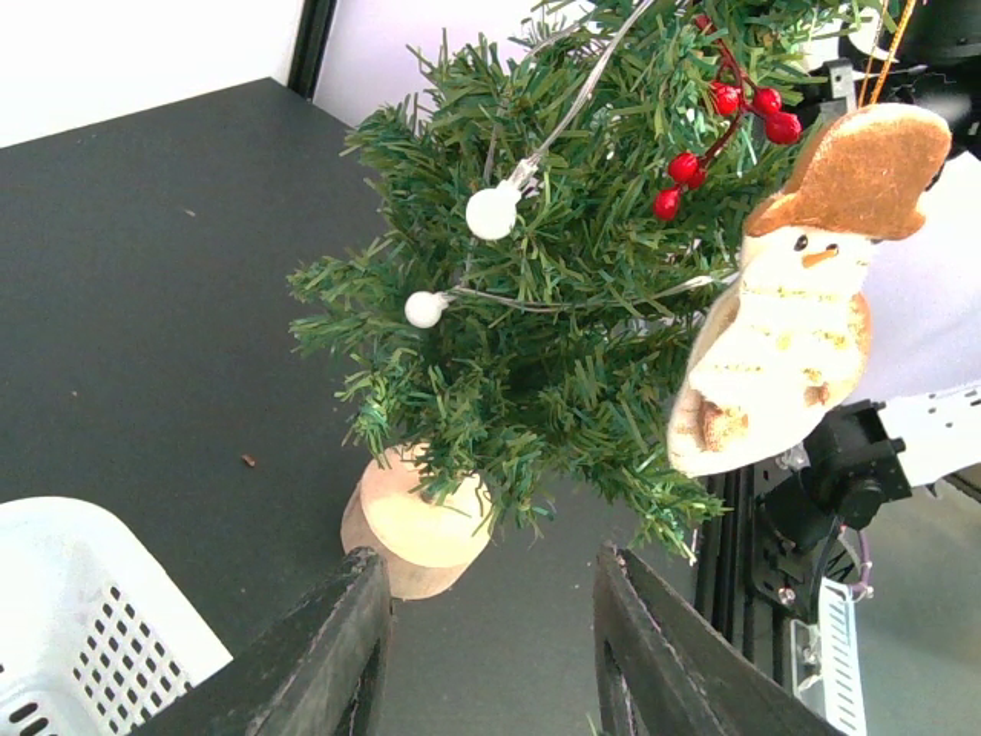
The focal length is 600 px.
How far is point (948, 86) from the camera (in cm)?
32.3
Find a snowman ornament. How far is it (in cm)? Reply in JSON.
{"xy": [790, 331], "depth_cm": 17.9}
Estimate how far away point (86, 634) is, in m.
0.270
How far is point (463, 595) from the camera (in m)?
0.419
